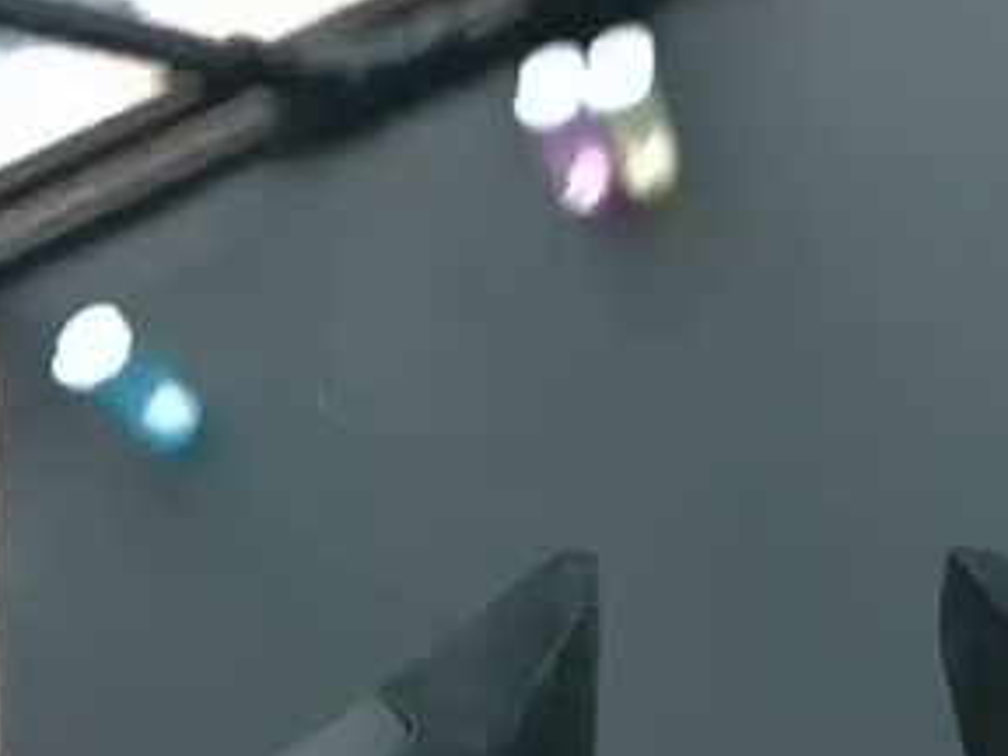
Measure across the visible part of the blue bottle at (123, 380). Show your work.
Real size ≈ 6.7 cm
Opposite edges: (67, 324), (188, 445)
Size in the image = √((188 − 67)² + (445 − 324)²) = 171 px
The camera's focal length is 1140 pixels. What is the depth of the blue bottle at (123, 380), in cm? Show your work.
Depth = focal length × real size / size in the image = 1140 × 6.7 / 171 = 44.7 cm
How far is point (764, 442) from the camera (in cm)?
41.1
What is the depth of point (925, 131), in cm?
47.5
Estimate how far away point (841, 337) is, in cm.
42.8
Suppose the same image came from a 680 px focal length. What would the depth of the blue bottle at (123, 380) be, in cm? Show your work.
Depth = focal length × real size / size in the image = 680 × 6.7 / 171 = 26.6 cm
